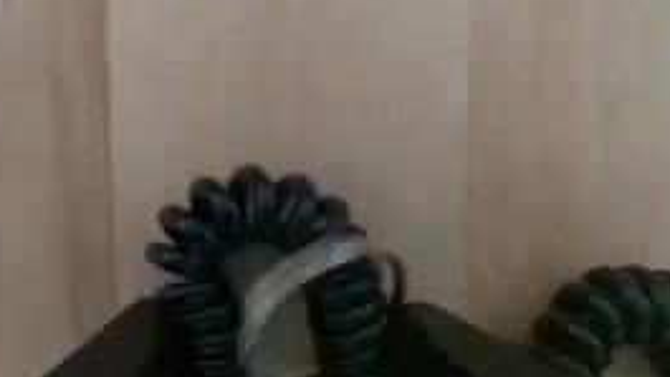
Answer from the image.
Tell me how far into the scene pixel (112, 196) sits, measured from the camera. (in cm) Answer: 9.0 cm
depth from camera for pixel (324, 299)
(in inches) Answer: 3.7 in
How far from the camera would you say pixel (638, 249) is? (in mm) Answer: 100 mm
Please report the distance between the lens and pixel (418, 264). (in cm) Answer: 9.5 cm
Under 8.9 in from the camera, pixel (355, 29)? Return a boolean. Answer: true
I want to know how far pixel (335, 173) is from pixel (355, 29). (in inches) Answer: 0.6 in
